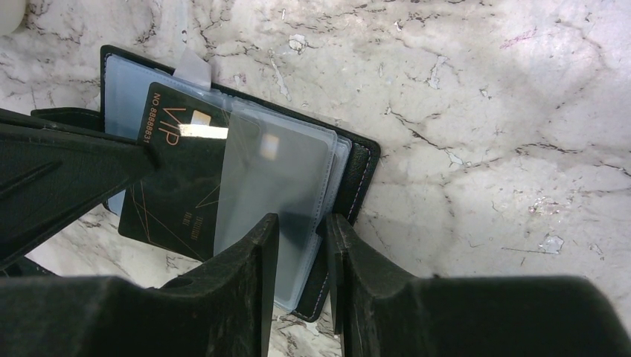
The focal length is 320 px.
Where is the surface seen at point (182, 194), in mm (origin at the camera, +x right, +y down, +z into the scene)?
(-69, 7, 164)

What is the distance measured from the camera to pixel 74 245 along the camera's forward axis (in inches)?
9.62

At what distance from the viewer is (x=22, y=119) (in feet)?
0.430

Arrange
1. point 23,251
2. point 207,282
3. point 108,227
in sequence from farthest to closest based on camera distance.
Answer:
1. point 108,227
2. point 23,251
3. point 207,282

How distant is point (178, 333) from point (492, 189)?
119mm

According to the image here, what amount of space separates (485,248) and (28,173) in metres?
0.187

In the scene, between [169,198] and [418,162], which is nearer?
[418,162]

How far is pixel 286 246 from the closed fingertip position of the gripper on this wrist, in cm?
1.7

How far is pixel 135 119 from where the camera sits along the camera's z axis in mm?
170

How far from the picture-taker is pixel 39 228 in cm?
13.4

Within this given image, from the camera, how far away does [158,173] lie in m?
0.163

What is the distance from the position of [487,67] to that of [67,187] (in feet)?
0.576

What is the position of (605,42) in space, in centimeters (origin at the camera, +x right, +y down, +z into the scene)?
(9.1, -4.4, 10.1)

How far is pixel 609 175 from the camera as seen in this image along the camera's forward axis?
11.0 cm

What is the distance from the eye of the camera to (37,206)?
0.132 m

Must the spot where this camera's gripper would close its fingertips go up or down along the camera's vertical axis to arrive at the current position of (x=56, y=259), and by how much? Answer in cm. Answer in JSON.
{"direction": "down", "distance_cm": 4.6}

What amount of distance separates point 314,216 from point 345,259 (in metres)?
0.056

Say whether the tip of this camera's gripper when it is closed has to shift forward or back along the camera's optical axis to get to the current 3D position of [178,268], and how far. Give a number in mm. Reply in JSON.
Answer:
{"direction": "forward", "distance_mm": 58}

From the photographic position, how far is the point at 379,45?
0.412 ft

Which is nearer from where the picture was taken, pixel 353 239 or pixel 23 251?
pixel 353 239

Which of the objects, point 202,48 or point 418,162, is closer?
point 418,162

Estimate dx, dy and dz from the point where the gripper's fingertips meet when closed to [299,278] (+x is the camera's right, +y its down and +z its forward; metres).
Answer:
(-0.002, 0.030, 0.010)

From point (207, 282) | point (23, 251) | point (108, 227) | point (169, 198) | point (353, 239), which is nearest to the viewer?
point (207, 282)

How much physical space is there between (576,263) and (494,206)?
0.036 m

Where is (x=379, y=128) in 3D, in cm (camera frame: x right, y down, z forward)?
(2.6, -2.2, 13.5)

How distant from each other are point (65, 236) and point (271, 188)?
0.201 m

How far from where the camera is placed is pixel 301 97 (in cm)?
14.3
